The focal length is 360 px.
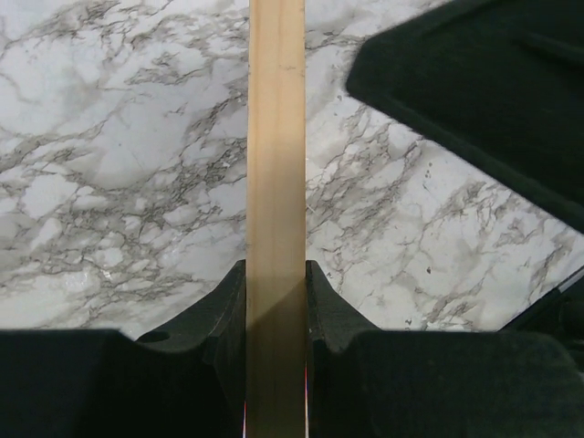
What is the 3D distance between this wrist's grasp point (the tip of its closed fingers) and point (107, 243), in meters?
0.335

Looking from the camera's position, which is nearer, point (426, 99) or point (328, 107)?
point (426, 99)

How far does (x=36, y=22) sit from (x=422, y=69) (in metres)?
0.503

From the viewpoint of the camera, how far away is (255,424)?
11.6 centimetres

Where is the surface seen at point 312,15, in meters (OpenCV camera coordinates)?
(0.024, -0.291, 0.495)

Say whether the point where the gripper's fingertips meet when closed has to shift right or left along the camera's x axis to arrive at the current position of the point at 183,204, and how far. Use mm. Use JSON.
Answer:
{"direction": "left", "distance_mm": 129}

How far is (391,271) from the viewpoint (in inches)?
19.74

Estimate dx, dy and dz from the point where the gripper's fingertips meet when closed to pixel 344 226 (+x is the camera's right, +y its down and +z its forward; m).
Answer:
(0.074, -0.014, 0.338)

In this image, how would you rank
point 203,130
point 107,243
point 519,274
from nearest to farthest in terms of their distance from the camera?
point 107,243, point 203,130, point 519,274

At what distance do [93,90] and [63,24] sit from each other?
0.084 m

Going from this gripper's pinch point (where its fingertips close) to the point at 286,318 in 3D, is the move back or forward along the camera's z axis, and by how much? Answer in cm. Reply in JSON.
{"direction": "back", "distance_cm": 3.0}

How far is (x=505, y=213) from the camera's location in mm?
560

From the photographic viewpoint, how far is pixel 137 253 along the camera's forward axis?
1.369ft

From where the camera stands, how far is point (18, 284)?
1.260 ft

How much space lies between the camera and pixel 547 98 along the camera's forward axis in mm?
66

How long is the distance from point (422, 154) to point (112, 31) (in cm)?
44.0

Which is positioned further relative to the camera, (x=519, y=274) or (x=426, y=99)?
(x=519, y=274)

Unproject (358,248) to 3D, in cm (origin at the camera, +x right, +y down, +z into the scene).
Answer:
(8.6, 3.5, 49.0)

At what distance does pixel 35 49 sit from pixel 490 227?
25.58 inches

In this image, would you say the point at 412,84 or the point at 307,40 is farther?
the point at 307,40

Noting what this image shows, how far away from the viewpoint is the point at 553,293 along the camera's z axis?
573mm

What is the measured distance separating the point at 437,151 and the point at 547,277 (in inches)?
10.99

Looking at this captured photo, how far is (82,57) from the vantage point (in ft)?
1.363

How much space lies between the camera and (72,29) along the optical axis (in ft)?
1.360

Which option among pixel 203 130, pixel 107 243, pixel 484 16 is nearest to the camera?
pixel 484 16

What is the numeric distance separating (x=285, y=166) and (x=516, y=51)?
0.073 metres

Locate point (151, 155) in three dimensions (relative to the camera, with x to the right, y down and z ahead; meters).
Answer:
(-0.173, -0.082, 0.428)
